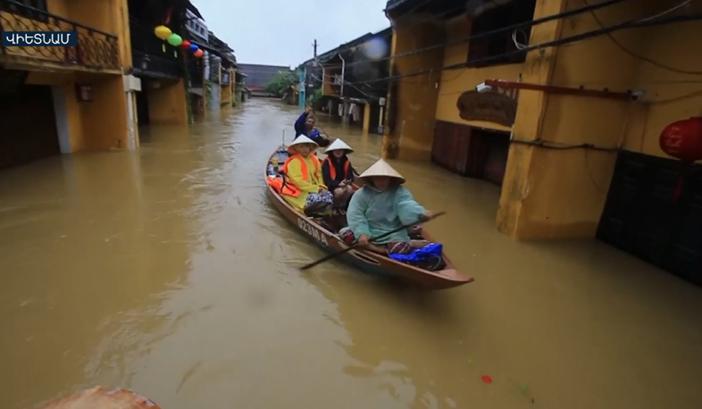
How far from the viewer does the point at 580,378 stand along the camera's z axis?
3279 mm

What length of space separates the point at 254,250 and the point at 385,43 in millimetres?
13981

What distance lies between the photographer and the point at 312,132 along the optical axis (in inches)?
353

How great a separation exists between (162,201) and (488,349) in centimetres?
592

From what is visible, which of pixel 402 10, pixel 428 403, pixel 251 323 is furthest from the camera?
pixel 402 10

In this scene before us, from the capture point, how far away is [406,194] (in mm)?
4473

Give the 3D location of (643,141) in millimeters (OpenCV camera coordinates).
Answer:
(4068, -876, 5496)

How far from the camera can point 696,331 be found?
4000 mm

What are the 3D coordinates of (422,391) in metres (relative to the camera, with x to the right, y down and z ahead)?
(0.54, 1.44, 3.03)

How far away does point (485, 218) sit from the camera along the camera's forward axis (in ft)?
23.2

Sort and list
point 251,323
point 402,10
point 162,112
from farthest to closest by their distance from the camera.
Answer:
point 162,112 > point 402,10 > point 251,323

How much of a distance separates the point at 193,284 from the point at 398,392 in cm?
254

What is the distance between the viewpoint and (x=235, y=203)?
23.8ft

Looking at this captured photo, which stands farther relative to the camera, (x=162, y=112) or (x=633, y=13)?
(x=162, y=112)

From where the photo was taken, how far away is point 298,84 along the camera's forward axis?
41.8 metres

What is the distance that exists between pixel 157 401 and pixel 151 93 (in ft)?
59.8

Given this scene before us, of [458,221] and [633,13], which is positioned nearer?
[633,13]

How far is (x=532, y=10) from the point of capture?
7.86 metres

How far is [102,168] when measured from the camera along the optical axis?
29.3ft

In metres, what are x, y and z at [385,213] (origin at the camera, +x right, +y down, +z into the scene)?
(0.39, 0.11, 4.44)

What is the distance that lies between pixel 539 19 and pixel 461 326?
4032mm

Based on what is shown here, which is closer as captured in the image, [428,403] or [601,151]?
[428,403]

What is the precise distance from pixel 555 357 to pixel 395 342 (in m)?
1.43
